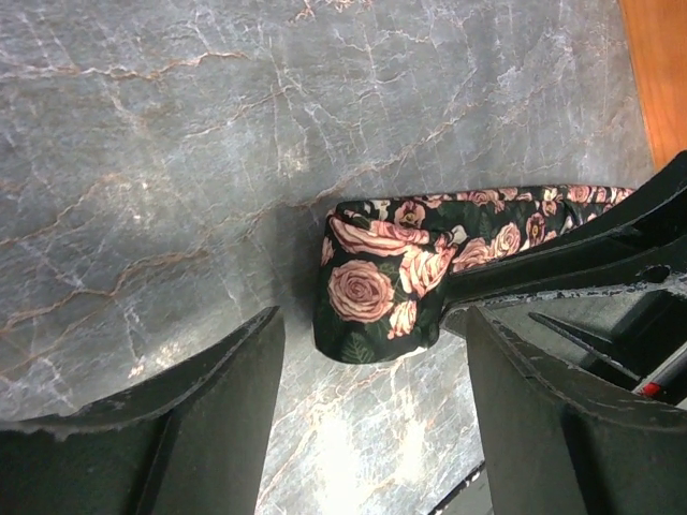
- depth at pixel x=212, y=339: 16.2 cm
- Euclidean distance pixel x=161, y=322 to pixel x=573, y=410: 12.3 cm
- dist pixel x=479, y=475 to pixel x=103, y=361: 26.2 cm
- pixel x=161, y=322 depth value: 15.0 cm
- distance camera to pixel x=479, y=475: 30.8 cm
